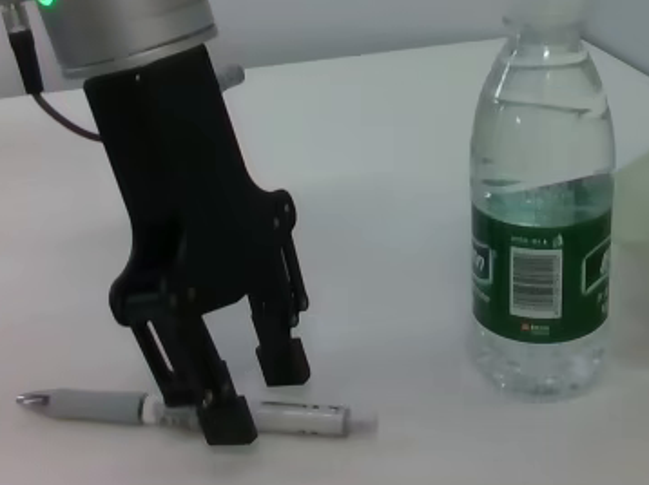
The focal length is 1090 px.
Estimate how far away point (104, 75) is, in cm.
37.3
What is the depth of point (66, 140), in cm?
75.2
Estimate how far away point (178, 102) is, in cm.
38.0
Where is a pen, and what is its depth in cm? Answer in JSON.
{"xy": [124, 409], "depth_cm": 45.2}
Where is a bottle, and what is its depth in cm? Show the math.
Pixel: (542, 129)
Edge pixels: (470, 179), (611, 185)
Span in pixels = √((611 − 470)² + (185 − 179)²) = 141 px
Physical span ≈ 5.8 cm
Distance from the camera = focal length × physical span ÷ span in pixels = 1090 × 5.8 ÷ 141 = 44.8 cm
